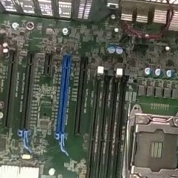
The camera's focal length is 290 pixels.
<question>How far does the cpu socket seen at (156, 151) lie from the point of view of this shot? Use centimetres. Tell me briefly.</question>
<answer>About 34.6 centimetres.</answer>
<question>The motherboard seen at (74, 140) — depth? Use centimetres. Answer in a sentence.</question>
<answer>It's 34.2 centimetres away.</answer>
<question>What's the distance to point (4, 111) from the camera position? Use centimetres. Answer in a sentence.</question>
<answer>It's roughly 33.2 centimetres from the lens.</answer>
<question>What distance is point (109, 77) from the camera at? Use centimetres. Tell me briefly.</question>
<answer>Maybe 33.2 centimetres.</answer>
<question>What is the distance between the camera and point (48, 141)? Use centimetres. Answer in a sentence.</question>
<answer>I'd estimate 33.9 centimetres.</answer>
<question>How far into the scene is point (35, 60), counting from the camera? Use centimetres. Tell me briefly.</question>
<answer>About 34.2 centimetres.</answer>
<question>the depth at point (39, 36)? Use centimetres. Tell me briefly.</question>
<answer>Around 34.6 centimetres.</answer>
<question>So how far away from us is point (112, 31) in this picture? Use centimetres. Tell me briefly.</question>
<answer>Looks like 35.2 centimetres.</answer>
